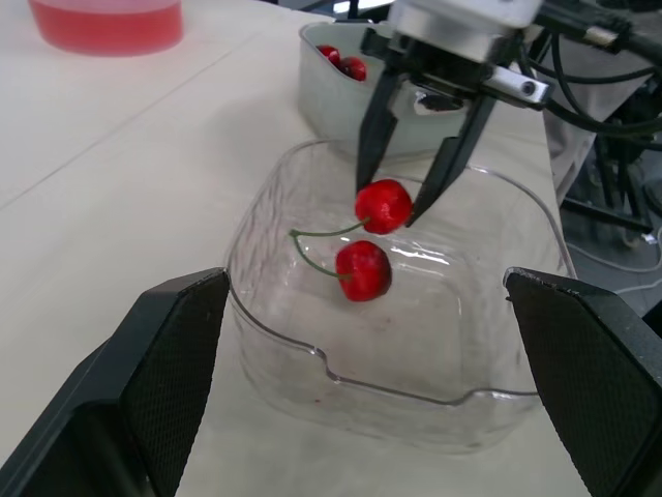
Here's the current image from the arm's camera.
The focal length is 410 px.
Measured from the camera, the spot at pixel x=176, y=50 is 492 mm away.
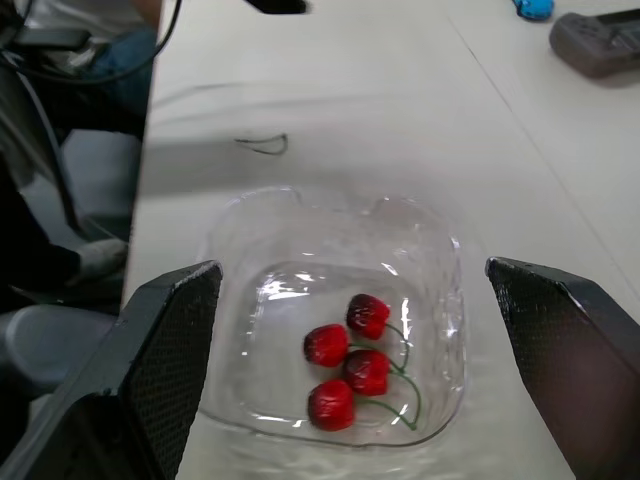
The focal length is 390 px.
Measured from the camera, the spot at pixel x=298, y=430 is 240 mm away.
